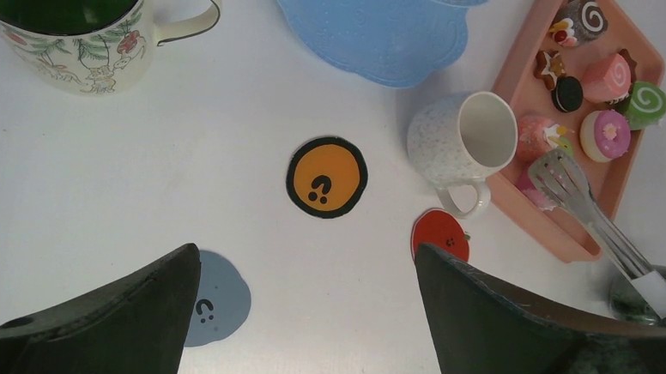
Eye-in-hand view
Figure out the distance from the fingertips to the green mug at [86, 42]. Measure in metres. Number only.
0.189
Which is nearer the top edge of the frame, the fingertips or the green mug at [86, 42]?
the green mug at [86, 42]
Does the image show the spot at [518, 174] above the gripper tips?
yes
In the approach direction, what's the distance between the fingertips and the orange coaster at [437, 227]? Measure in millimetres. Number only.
171
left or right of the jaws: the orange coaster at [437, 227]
right
